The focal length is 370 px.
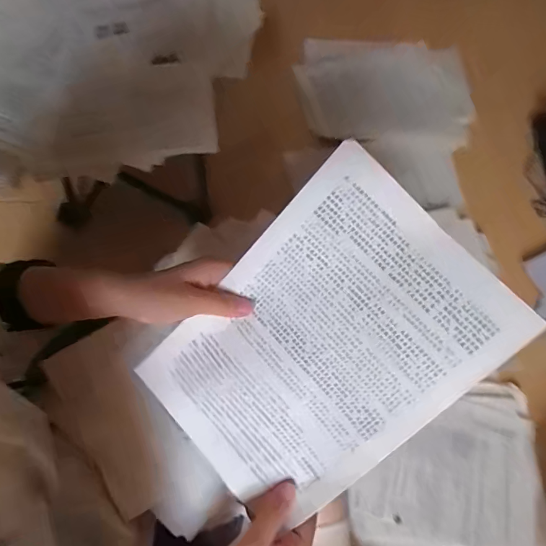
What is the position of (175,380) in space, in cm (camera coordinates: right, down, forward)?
(-8.8, 9.8, 33.2)

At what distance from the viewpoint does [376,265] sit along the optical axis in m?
0.29

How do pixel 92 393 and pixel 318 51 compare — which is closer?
pixel 92 393

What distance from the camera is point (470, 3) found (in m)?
0.89

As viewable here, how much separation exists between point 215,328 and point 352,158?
17.7cm

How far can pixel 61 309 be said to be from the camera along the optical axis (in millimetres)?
354

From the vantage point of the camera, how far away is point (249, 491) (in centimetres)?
30.5

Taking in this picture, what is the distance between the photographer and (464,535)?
476 mm

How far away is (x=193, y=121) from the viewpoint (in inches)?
16.93

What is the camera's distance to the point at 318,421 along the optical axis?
300mm

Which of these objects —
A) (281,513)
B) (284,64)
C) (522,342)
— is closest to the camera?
(522,342)

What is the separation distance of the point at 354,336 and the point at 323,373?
0.132ft

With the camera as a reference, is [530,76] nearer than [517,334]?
No

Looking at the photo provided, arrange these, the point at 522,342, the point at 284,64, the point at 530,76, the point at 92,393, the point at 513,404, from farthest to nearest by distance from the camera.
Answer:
the point at 530,76 > the point at 284,64 > the point at 513,404 > the point at 92,393 > the point at 522,342

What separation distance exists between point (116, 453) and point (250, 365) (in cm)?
21.3

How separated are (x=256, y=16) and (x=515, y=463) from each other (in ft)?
2.34

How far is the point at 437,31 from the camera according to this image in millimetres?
920

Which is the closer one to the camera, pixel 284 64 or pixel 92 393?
pixel 92 393

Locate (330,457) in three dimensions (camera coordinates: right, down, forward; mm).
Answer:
(47, 150, 292)

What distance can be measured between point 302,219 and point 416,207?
0.09 metres

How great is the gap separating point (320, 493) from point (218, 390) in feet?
0.39

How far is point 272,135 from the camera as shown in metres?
0.91

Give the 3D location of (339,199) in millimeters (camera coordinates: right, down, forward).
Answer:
(52, -55, 289)
